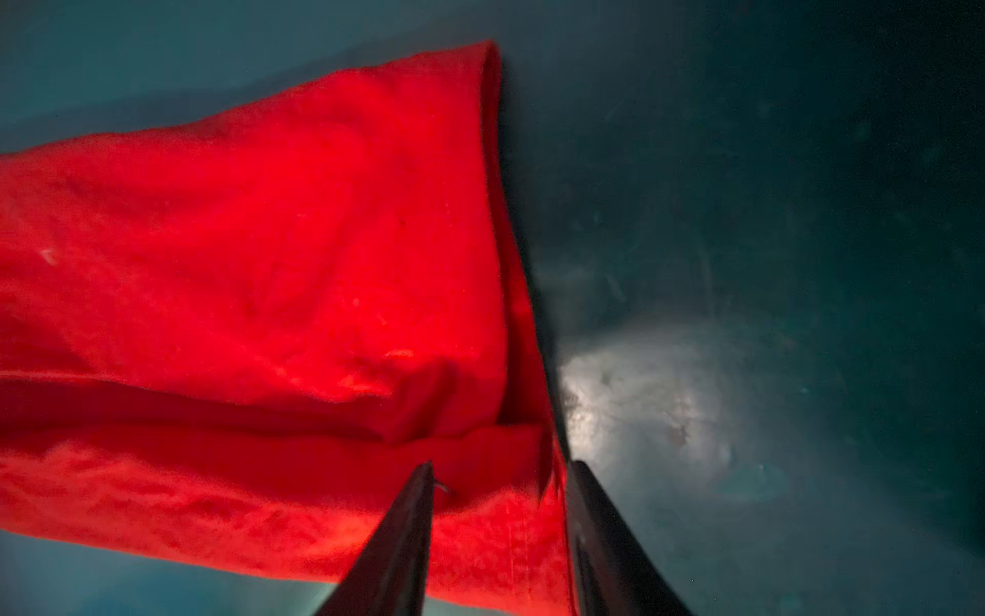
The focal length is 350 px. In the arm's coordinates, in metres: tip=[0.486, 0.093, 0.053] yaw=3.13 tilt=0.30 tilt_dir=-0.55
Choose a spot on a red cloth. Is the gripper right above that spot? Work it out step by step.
Red cloth: pixel (268, 319)
Spot straight below the gripper: (509, 427)
Offset right in the picture ≈ -0.091 m
Offset up in the picture ≈ 0.029 m
Picture right, in the arm's axes = (cos(yaw), sin(yaw)) = (cos(3.13), sin(3.13)) = (-1.000, 0.012)
Picture up, in the arm's axes = (-sin(yaw), cos(yaw)) = (-0.012, -1.000)
Move = offset right · picture right + offset up · picture up = -0.091 · (-1.000, 0.012) + 0.029 · (-0.012, -1.000) = (0.091, -0.030) m
New position = tip + move = (0.486, 0.093) + (0.091, -0.030) = (0.577, 0.063) m
Distance to move = √(0.091² + (-0.030)²) = 0.096 m
Lined up (within 0.02 m)? 0.096 ≥ 0.02, so no
